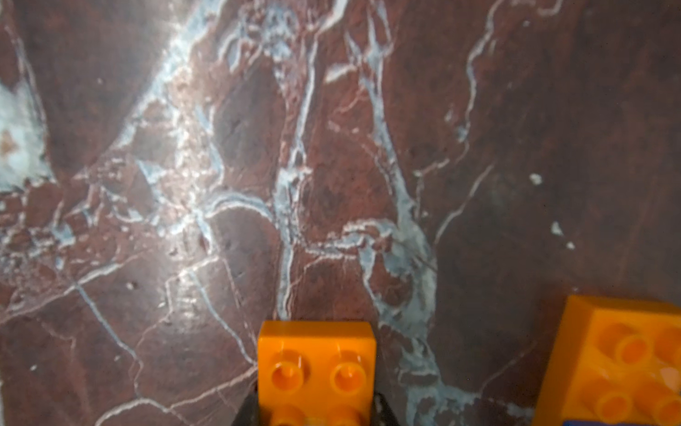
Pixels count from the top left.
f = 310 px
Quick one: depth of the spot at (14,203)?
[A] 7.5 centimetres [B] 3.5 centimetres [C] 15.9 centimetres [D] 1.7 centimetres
A
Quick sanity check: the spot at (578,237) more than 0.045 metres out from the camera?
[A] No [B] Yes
B
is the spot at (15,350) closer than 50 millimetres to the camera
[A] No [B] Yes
A
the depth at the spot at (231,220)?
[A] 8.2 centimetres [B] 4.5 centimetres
A
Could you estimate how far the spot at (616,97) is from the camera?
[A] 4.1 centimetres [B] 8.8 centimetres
B
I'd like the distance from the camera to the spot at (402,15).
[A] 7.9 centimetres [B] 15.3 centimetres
A
